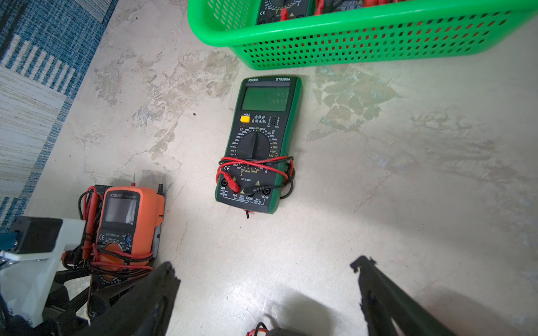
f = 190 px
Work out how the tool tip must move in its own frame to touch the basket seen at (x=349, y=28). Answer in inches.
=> 2.9 to the right, 4.6 up, 5.5 forward
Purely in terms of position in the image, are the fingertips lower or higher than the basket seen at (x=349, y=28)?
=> lower
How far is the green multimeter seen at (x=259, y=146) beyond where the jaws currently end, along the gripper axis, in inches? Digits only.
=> 6.2
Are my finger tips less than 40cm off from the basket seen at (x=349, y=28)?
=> yes
